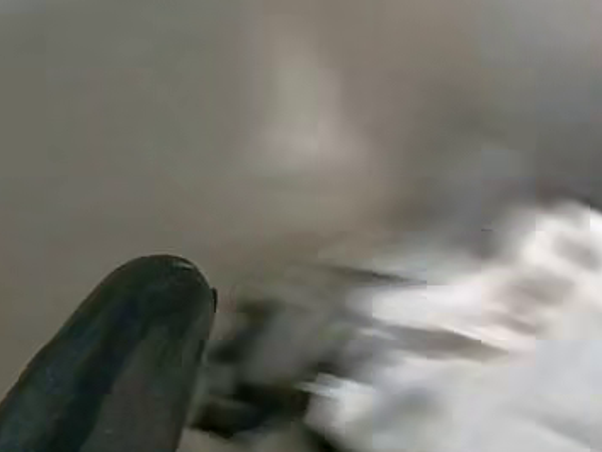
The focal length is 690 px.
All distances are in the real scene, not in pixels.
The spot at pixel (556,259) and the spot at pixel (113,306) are 20.8 cm apart.
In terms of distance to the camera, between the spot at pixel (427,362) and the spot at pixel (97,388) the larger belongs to the spot at pixel (427,362).
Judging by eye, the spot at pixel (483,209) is 28.0 cm from the camera.
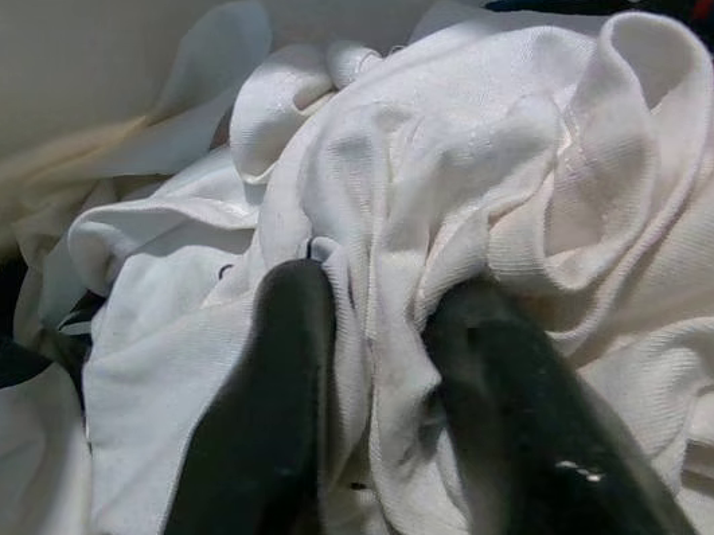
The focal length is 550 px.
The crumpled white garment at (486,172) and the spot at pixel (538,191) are 0.9 cm apart.
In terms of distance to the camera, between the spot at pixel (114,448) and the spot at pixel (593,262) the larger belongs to the spot at pixel (114,448).
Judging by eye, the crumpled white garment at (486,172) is 9.5 cm from the camera.
